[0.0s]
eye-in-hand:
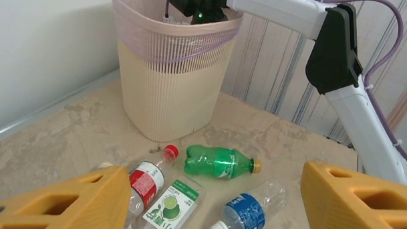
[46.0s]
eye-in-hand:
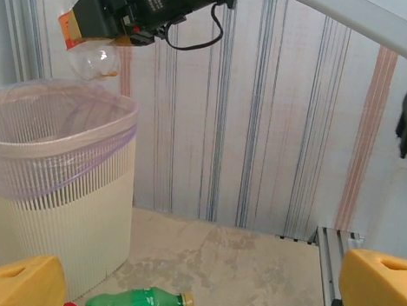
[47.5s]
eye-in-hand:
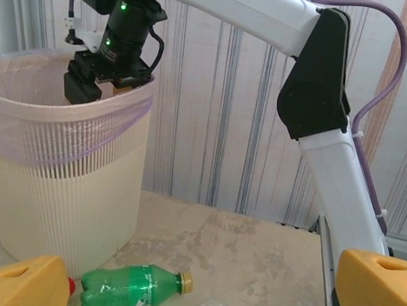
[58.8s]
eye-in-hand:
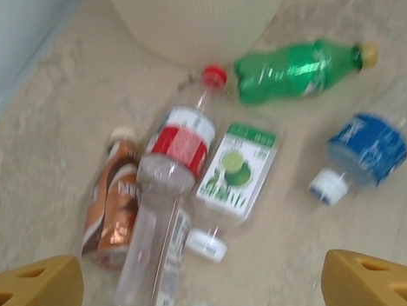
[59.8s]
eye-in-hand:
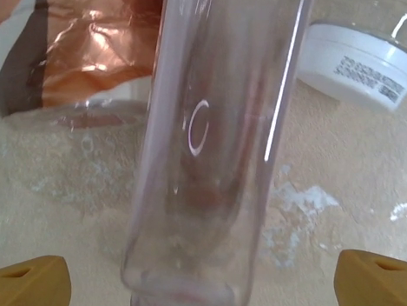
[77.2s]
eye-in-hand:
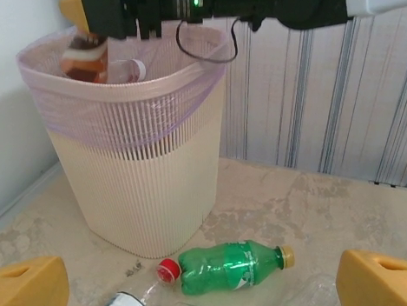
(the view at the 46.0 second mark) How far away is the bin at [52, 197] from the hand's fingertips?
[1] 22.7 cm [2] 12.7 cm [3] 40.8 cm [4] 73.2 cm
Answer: 3
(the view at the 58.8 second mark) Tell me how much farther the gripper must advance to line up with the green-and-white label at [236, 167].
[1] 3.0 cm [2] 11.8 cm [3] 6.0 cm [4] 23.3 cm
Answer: 4
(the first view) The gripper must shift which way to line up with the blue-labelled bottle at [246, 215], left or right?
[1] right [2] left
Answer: 1
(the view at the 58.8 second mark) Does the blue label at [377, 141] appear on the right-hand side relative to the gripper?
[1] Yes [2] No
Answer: 1
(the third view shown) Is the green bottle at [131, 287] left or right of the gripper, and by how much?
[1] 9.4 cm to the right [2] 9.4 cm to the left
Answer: 2
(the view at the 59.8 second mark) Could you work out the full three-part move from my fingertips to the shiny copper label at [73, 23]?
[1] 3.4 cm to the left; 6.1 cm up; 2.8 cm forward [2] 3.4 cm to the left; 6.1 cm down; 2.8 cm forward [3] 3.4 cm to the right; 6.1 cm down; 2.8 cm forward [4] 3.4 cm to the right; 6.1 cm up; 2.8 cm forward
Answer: 1
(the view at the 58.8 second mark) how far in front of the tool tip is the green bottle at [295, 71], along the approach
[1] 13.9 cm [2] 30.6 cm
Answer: 2
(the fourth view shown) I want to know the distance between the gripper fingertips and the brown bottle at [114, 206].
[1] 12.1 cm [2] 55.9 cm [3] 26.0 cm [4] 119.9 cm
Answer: 3
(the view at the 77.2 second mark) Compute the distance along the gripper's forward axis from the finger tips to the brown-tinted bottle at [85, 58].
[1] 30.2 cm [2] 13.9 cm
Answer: 1
